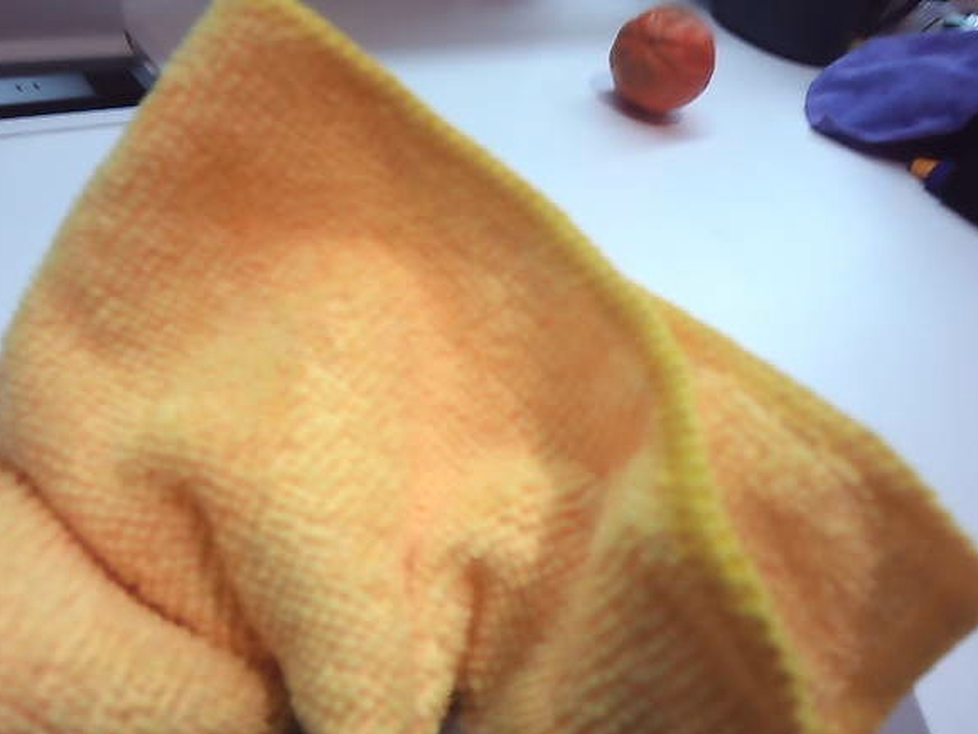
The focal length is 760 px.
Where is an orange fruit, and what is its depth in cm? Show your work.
Position in the image: (661, 58)
Opposite edges: (609, 64), (714, 64)
Size in pixels = 714 − 609 = 105 px
Real size ≈ 7.8 cm
Distance = focal length × real size ÷ size in pixels = 760 × 7.8 ÷ 105 = 56.5 cm
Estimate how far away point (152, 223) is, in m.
0.104
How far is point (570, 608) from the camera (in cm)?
9.5
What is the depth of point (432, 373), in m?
0.111
